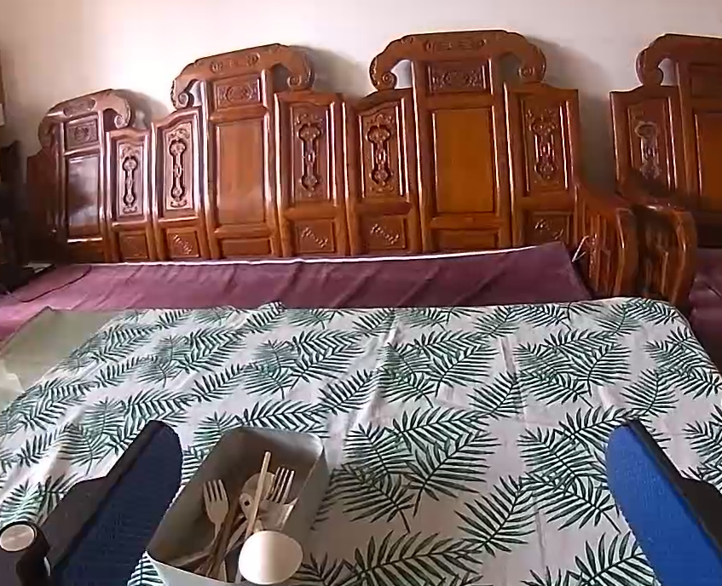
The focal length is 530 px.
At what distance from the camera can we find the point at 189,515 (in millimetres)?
481

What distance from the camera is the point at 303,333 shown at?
889mm

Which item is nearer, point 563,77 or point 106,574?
point 106,574

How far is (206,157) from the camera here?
1.662 metres

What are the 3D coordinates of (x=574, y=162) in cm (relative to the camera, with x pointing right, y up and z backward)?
(61.0, 37.7, -139.1)

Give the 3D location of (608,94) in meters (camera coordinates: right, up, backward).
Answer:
(0.737, 0.597, -1.372)

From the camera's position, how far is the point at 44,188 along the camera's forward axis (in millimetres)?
1855

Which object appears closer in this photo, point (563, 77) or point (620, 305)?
point (620, 305)

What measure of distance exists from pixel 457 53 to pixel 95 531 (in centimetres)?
154.9

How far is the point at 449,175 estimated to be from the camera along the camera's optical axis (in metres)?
1.487

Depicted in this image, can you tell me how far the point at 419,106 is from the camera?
147.1 centimetres

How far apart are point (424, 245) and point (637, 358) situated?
911 mm

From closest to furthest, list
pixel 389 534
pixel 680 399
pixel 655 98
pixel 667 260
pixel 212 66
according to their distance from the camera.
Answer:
1. pixel 389 534
2. pixel 680 399
3. pixel 667 260
4. pixel 655 98
5. pixel 212 66

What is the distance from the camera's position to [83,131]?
176.7 centimetres

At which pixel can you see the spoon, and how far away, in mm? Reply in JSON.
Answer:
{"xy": [271, 557], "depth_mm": 381}

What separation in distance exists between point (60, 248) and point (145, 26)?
3.036 ft

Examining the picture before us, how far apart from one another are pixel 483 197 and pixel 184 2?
121.9 centimetres

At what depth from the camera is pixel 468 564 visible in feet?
1.396
